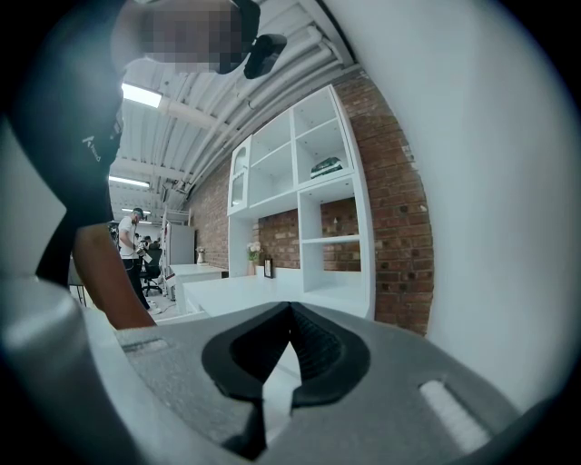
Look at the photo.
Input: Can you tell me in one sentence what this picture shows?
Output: It is a wide-angle view from just behind a gripper with dark jaws, looking into a room with a white shelving unit, a brick wall and a couple of people.
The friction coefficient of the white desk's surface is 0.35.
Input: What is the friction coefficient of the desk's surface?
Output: The friction coefficient of the desk's surface is 0.35.
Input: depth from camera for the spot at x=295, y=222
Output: 107.2 centimetres.
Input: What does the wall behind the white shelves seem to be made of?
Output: It seems to be made of reddish-brown brick.
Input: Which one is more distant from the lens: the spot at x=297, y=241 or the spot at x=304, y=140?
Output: The spot at x=297, y=241.
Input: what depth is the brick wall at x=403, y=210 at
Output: 62.5 centimetres.
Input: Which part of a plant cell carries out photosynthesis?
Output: Photosynthesis takes place in the chloroplasts.
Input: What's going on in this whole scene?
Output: A gripper with black fingertips points into a bright room where a white desk and shelving unit stand against a brick wall. A person in dark clothing with a blurred face is close by on the left, and someone in a white top stands further back. Pipes and strip lights run across the white ceiling.
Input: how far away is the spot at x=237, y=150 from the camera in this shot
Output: 112.6 centimetres.
